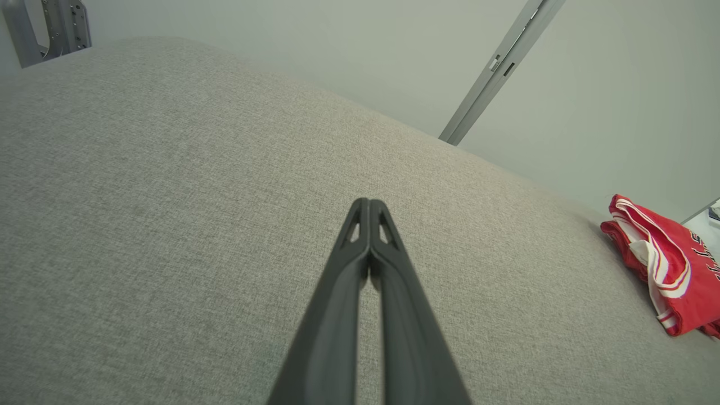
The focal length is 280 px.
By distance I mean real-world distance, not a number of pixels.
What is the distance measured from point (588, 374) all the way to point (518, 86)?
656mm

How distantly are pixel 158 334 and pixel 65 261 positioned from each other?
0.06m

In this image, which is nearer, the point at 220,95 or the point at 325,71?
the point at 220,95

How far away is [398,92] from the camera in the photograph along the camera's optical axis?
0.69 meters

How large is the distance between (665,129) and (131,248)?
1.12m

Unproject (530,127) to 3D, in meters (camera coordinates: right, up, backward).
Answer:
(0.459, 0.184, -0.737)

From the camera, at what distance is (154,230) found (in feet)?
0.54

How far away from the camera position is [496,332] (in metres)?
0.21

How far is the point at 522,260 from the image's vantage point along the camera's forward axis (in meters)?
0.28

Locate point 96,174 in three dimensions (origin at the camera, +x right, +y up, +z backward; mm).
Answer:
(-171, 14, -172)

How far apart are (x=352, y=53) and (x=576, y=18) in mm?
492

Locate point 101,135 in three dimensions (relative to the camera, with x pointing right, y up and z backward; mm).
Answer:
(-189, 44, -193)

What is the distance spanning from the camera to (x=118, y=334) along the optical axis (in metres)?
0.13

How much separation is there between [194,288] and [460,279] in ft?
0.63

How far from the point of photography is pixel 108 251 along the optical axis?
0.479 feet

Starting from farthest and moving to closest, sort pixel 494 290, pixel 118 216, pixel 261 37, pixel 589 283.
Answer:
1. pixel 261 37
2. pixel 589 283
3. pixel 494 290
4. pixel 118 216

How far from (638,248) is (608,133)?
549 millimetres

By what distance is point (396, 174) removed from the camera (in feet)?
0.98

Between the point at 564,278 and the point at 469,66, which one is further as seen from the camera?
the point at 469,66

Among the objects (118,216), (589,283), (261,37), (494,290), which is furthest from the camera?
(261,37)

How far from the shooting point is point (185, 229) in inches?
6.71

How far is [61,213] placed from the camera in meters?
0.15

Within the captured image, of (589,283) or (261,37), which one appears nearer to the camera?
(589,283)
